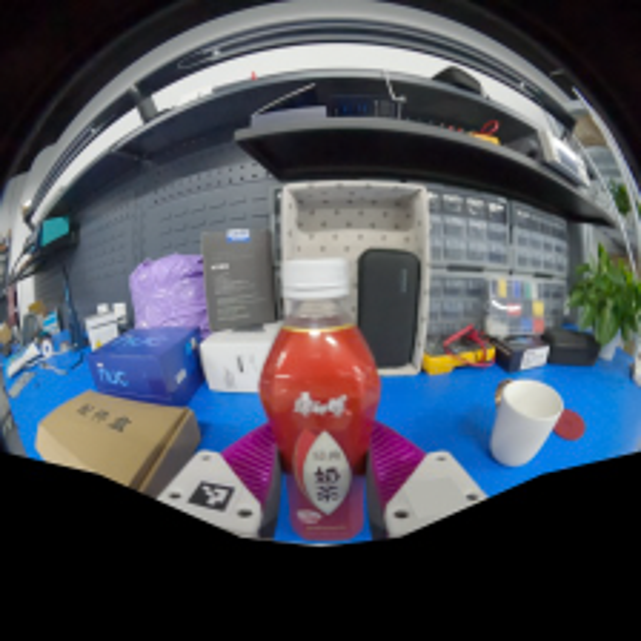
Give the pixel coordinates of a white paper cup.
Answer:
[525, 422]

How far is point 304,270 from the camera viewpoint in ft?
0.32

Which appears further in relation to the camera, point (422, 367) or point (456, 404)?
point (422, 367)

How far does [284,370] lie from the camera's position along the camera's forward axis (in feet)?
0.31

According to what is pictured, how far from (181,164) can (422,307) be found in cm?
83.9

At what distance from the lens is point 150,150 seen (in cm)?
56.3

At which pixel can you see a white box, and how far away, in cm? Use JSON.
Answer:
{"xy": [236, 356], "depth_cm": 40.1}

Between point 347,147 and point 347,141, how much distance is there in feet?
0.11

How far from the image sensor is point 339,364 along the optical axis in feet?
0.30

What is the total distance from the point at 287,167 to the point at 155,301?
44.7 centimetres

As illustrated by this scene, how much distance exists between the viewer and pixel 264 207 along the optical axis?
641 millimetres

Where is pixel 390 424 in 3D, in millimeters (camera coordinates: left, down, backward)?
(-95, 147, -316)

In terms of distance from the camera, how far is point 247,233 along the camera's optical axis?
44.6 centimetres

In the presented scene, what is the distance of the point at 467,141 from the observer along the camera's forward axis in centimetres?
29.0

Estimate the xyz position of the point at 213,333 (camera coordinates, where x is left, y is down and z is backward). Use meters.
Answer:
(0.214, 0.028, -0.458)

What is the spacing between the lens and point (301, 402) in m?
0.09

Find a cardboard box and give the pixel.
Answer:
[115, 439]

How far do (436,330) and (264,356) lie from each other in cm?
38.2

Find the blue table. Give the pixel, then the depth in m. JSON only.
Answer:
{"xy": [459, 402], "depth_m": 0.346}

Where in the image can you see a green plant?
(608, 299)

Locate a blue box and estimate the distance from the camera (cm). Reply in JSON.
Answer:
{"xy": [144, 364], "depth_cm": 30.0}

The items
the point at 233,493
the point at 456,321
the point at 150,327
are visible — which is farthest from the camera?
the point at 456,321

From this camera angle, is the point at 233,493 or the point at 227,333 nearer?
the point at 233,493
